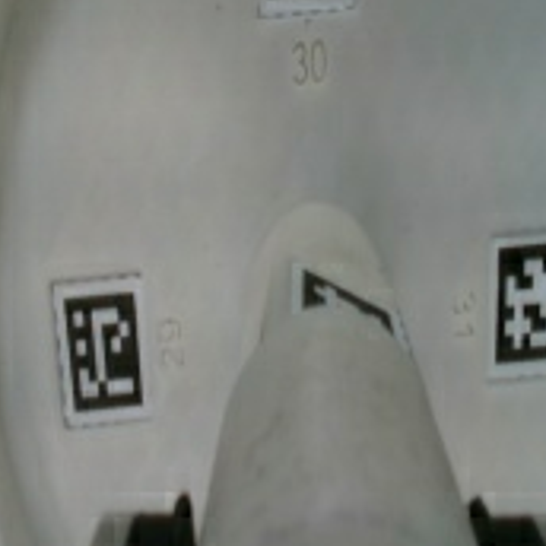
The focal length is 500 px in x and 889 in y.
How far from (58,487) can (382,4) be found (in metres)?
0.123

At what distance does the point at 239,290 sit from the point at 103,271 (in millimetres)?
39

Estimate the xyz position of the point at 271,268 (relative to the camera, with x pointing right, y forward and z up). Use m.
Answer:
(0.000, 0.140, 0.001)

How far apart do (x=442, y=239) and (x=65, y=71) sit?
0.106 m

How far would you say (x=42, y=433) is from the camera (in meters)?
0.152

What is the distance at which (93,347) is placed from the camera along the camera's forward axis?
0.149 meters

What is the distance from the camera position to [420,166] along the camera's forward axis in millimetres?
137

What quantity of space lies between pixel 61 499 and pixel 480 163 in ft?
0.441

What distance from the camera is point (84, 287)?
146mm

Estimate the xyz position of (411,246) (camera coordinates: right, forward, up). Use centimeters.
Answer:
(3.9, 14.1, 0.4)

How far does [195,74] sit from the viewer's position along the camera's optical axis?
0.137 metres

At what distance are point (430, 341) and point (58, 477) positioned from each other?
0.371 feet

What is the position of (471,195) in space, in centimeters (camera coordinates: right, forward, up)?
(5.5, 13.8, 1.2)

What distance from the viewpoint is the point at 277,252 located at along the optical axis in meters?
0.140

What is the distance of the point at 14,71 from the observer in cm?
13.7

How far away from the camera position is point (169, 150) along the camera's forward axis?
0.459 feet

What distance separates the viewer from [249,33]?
0.135 m

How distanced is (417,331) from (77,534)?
10.9cm
